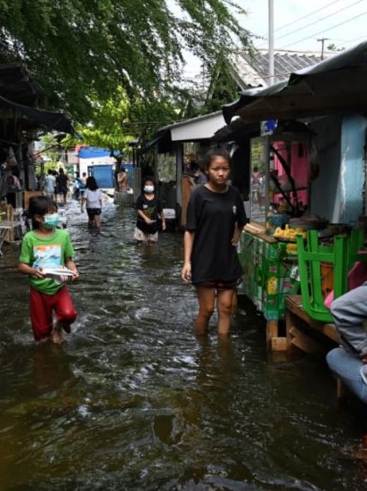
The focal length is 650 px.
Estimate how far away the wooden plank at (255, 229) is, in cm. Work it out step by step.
Opposite edges: (244, 226), (265, 232)
Physical span ≈ 25.6 cm
Span in pixels = √((265 - 244)² + (232 - 226)²) = 22 px
Depth = focal length × physical span / span in pixels = 650 × 25.6 / 22 = 756.4 cm
